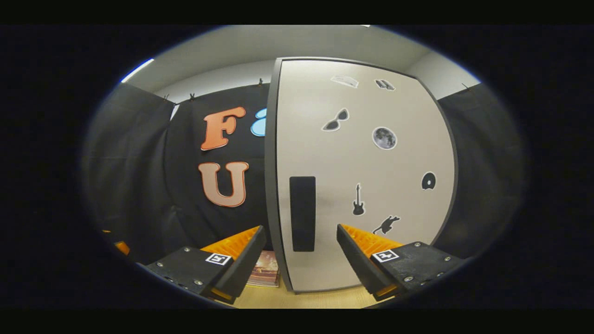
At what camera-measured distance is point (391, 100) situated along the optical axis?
226 mm

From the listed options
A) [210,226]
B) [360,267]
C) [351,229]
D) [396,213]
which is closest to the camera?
[360,267]

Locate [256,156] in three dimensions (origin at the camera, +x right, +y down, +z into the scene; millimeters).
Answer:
(-221, -89, 773)

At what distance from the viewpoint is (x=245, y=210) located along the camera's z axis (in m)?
0.764

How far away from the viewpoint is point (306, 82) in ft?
0.776

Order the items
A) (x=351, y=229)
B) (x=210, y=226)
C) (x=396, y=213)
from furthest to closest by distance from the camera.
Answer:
(x=210, y=226) → (x=396, y=213) → (x=351, y=229)

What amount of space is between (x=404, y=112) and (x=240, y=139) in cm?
78.0

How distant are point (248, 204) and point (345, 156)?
0.686 metres

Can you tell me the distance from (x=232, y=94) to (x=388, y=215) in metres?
1.107

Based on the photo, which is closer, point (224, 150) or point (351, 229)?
point (351, 229)

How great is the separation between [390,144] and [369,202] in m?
0.118

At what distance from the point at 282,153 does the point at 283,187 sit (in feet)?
0.195

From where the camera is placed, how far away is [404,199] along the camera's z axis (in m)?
0.213

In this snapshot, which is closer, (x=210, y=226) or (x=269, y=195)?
(x=269, y=195)

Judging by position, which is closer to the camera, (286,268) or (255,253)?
(255,253)

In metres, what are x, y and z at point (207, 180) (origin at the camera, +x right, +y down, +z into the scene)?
(-0.534, 0.067, 0.756)

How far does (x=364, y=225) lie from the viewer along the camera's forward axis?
8.61 inches

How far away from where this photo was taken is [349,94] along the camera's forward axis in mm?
231

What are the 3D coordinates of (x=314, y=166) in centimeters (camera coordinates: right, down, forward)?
(2.5, -0.8, 22.5)

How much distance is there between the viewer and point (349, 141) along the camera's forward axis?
22.3cm

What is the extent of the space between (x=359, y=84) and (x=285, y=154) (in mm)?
223

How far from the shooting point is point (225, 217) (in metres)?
0.760

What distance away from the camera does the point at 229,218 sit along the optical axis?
762 mm
